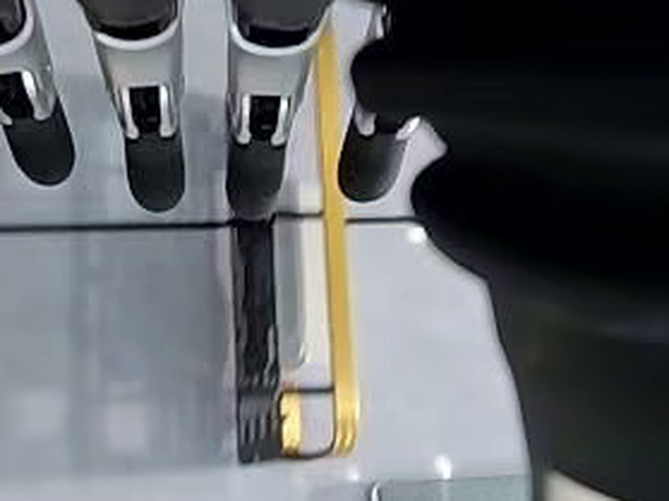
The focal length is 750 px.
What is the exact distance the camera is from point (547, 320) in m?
0.077

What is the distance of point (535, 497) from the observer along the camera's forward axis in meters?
0.093

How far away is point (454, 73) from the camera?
0.212ft

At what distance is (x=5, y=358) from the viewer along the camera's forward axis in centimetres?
50.9

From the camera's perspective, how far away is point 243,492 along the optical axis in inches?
21.37

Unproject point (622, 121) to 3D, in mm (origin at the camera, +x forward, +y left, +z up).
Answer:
(59, -20, 9)

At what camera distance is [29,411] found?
50.6cm

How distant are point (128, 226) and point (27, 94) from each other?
0.430 metres

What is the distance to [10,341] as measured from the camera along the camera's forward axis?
1.682ft

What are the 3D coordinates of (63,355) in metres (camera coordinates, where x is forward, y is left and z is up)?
(0.523, 0.199, -0.078)

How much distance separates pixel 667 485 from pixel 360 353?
521 millimetres

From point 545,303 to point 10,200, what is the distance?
1.750ft

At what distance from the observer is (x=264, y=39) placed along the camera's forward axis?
4.69 inches

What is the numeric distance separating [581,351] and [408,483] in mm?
530

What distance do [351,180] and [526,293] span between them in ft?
0.434

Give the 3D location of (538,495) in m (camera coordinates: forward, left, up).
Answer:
(0.092, -0.024, -0.030)

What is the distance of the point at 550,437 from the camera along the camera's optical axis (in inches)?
3.38
